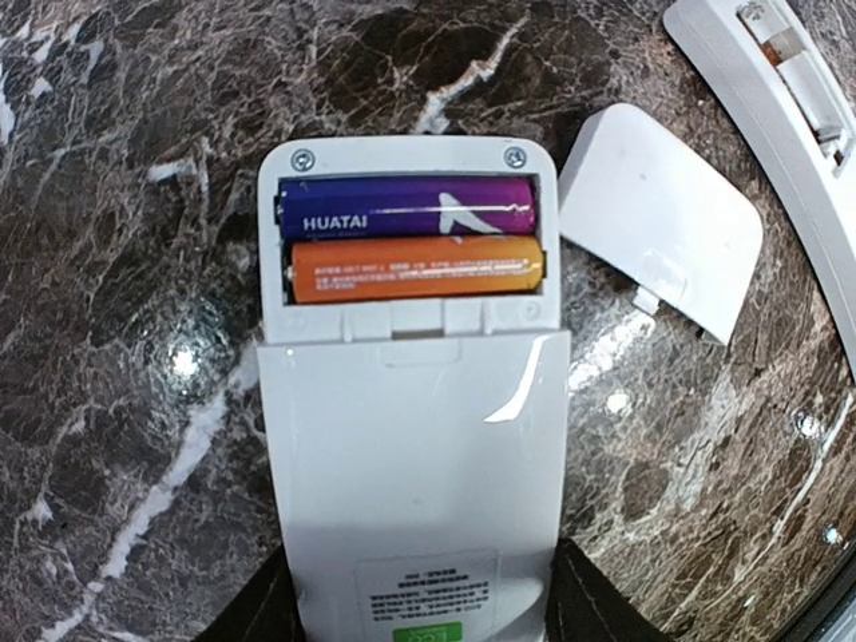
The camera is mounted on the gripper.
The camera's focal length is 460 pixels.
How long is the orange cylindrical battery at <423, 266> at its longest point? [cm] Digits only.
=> 4.3
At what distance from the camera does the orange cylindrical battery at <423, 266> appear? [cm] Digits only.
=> 7.5
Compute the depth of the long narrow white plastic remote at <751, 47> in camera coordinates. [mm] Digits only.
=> 75
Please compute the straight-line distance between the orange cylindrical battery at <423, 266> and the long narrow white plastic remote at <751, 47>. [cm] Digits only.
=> 9.6
